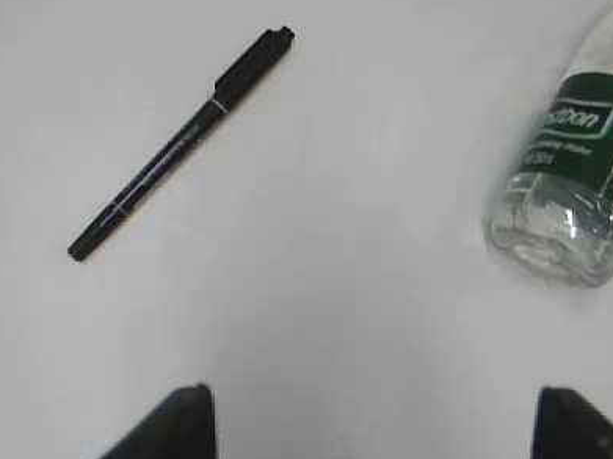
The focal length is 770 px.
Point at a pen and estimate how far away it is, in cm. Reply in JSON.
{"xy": [182, 141], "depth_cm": 33.8}
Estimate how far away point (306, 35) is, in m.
0.363
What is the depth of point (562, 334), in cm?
36.0
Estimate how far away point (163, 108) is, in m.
0.347
